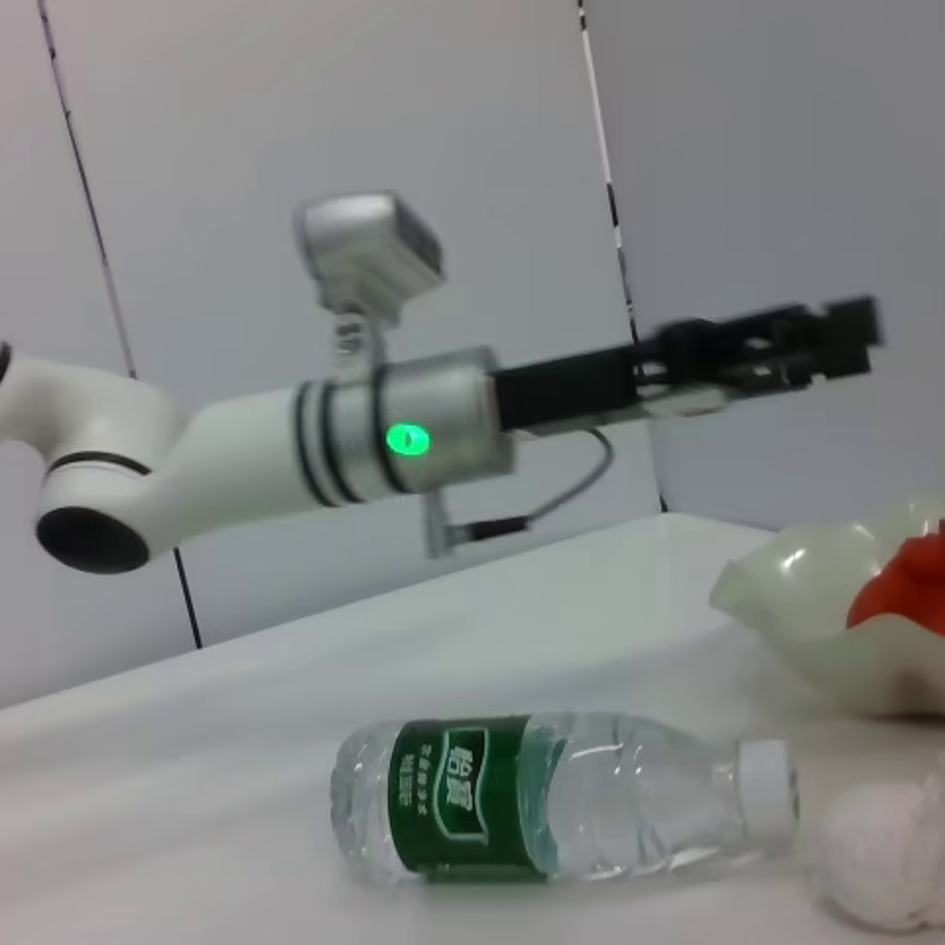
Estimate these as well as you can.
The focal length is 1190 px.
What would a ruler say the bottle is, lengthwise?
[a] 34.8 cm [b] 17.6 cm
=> b
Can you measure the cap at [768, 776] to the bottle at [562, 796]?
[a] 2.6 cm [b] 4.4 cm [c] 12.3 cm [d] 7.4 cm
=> d
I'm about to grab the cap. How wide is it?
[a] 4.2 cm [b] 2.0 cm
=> b
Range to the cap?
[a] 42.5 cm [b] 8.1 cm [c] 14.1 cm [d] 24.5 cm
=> a
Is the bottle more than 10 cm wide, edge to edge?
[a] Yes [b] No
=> b
